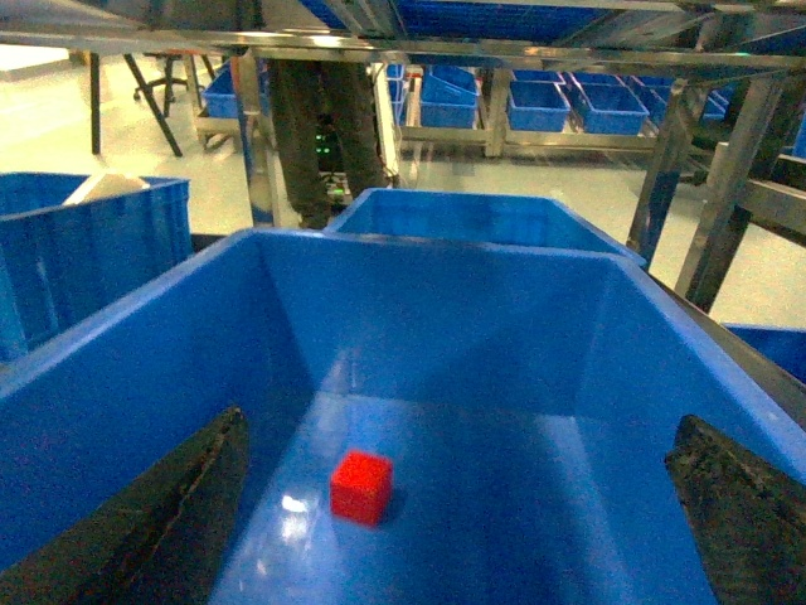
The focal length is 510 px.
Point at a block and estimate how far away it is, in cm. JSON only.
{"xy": [362, 487], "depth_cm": 36.6}
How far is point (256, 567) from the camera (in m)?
0.337
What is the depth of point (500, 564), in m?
0.352
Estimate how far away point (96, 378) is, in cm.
26.4
